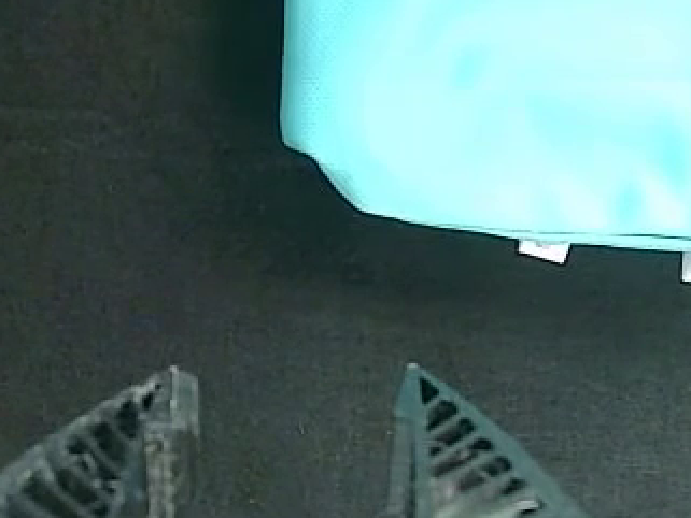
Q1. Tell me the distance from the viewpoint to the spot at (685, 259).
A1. Around 11.1 inches

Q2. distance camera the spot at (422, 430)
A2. Around 4.7 inches

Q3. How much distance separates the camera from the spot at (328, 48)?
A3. Around 9.8 inches

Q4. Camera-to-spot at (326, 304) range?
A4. Around 11.4 inches

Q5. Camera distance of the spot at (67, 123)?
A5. Around 10.7 inches

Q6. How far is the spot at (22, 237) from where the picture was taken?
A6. Around 10.6 inches

